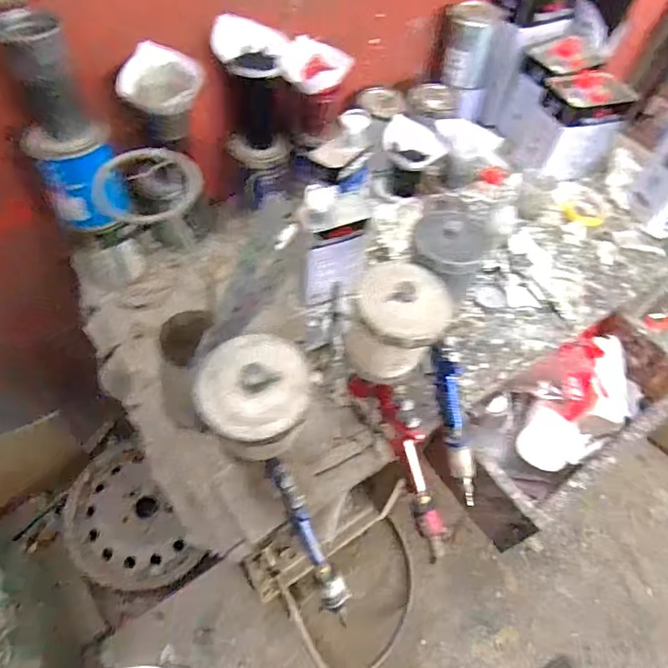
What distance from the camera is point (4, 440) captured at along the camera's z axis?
1212mm

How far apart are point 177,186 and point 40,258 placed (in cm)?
46.1

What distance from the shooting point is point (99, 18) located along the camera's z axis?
654 mm

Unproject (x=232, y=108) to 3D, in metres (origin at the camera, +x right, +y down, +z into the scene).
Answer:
(-0.172, -0.385, 0.851)

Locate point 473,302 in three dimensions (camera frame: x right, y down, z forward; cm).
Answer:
(24.5, -5.5, 87.9)

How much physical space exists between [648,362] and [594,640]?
852 millimetres

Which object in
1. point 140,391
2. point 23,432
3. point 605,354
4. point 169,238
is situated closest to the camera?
point 140,391

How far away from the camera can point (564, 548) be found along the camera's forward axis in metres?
1.48

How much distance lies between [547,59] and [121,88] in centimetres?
85.0

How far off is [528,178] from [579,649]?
4.074ft

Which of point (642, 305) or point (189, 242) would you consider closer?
point (189, 242)

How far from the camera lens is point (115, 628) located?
1.26 meters

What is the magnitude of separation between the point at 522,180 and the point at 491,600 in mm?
1113

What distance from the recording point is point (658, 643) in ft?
4.49

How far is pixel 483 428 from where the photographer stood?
100.4cm

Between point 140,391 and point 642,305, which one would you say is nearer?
point 140,391

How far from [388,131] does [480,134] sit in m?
0.20

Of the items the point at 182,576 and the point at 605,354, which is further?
the point at 182,576

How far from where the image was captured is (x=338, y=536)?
124.9 cm

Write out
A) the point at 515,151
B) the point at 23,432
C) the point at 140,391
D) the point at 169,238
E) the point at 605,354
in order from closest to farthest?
the point at 140,391, the point at 169,238, the point at 605,354, the point at 515,151, the point at 23,432

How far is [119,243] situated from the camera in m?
0.82

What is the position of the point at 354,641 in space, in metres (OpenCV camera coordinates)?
(0.051, 0.776, 1.267)

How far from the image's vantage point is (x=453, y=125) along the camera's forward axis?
1.04 metres
